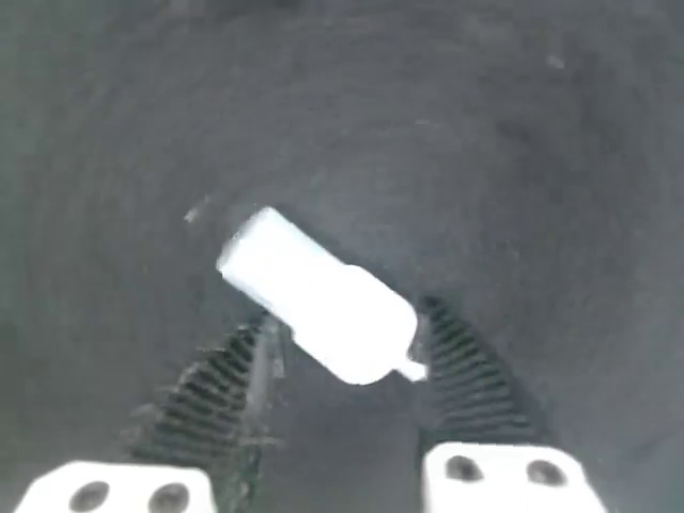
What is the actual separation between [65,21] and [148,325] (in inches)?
2.63

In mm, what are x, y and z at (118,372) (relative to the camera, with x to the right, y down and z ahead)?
(-55, 31, 123)

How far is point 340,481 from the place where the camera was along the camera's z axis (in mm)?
157

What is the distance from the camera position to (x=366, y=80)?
0.327 ft

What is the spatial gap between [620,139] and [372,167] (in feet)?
0.20

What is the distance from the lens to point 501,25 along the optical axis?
3.91 inches

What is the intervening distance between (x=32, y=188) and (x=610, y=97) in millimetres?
127

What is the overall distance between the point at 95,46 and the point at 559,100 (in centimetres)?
9.6

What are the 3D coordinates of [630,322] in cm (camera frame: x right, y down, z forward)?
(8.8, 2.1, 14.6)

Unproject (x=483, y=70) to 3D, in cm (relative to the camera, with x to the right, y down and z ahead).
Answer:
(3.1, -3.8, 10.3)

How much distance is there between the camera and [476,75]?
0.10 m

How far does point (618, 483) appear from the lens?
0.19 meters

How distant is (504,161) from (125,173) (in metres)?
0.08

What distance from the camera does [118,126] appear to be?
0.312 feet

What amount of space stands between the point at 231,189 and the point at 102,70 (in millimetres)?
33

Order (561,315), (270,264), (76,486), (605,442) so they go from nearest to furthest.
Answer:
(76,486), (270,264), (561,315), (605,442)

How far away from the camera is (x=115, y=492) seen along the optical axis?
73 mm

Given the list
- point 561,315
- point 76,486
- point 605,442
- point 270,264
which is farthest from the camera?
point 605,442

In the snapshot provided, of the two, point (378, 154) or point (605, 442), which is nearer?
point (378, 154)

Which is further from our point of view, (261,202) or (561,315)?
(561,315)

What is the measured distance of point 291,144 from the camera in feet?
0.34

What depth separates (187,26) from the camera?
3.52 inches

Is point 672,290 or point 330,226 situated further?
point 672,290
